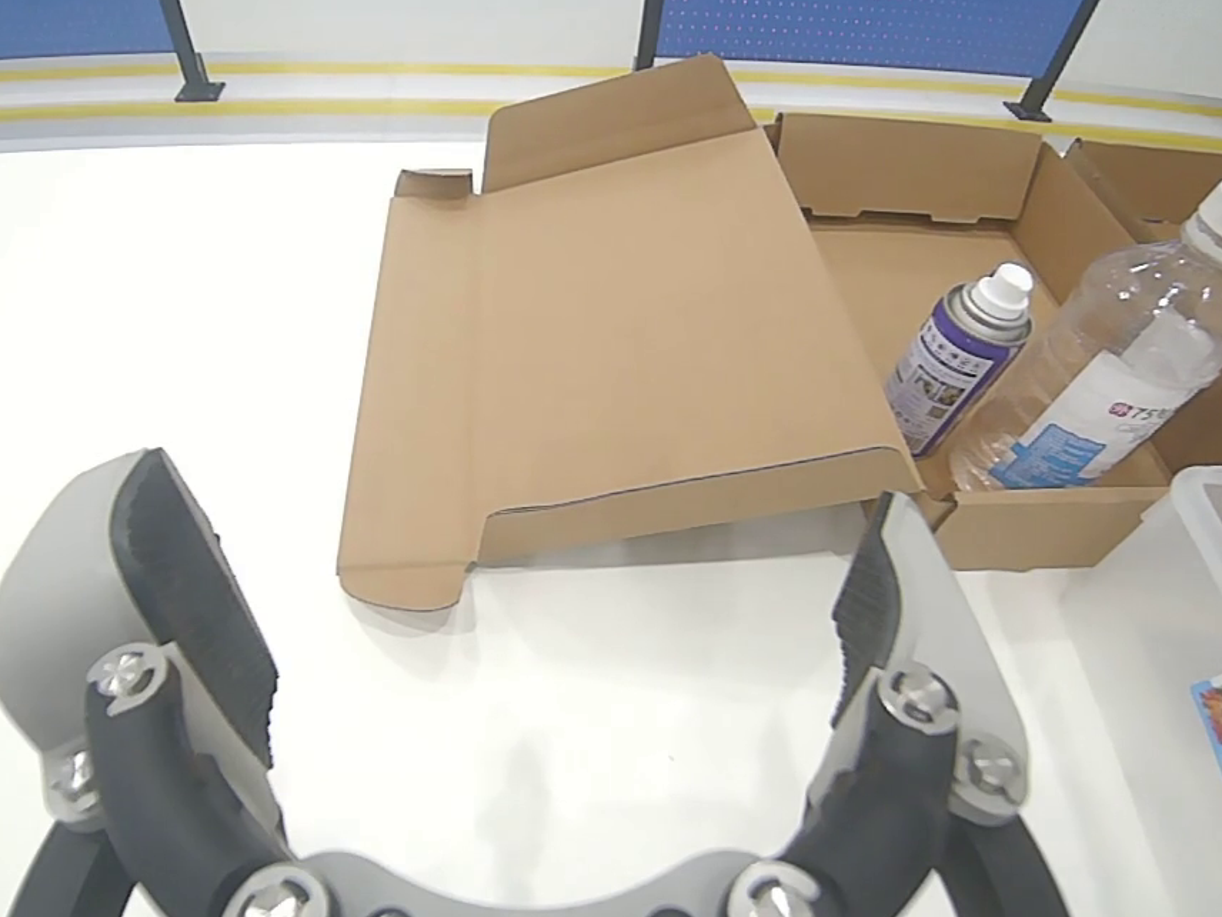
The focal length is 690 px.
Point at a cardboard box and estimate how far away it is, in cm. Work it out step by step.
Position in the image: (608, 343)
Opposite edges: (362, 384), (822, 269)
Span in the image = √((822 − 362)² + (384 − 269)²) = 474 px
Physical span ≈ 26.7 cm
Distance = focal length × physical span / span in the image = 690 × 26.7 / 474 = 38.9 cm
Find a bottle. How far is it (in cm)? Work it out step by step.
Position in the image: (1154, 322)
Opposite edges: (1068, 300), (1188, 397)
Span in the image = √((1188 − 1068)² + (397 − 300)²) = 154 px
Physical span ≈ 6.3 cm
Distance = focal length × physical span / span in the image = 690 × 6.3 / 154 = 28.2 cm
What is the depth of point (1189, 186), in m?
0.51
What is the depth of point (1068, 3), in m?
2.05
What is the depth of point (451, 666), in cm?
30.7
